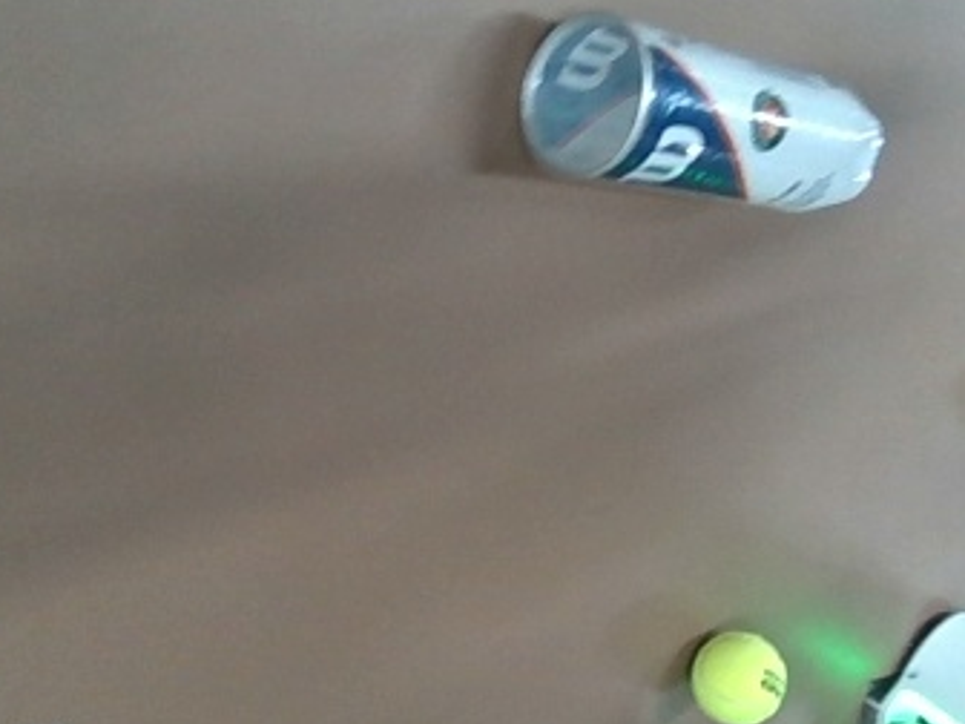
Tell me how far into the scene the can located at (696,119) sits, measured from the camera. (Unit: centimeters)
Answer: Approx. 50.8 cm.
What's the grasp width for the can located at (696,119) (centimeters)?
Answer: Approx. 6.8 cm.
